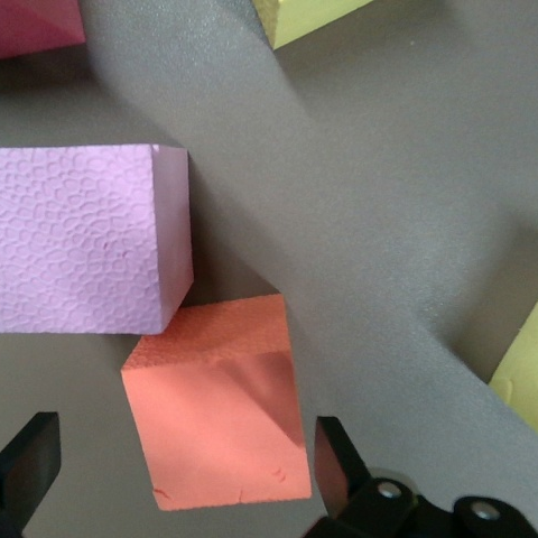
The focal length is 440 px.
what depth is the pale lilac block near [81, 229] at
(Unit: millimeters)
It's 132 millimeters away.
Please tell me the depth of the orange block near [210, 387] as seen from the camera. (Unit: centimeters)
I'd estimate 14.8 centimeters.
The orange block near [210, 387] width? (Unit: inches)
Roughly 2.3 inches.
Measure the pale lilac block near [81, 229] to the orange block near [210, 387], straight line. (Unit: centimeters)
Looks like 6.7 centimeters.
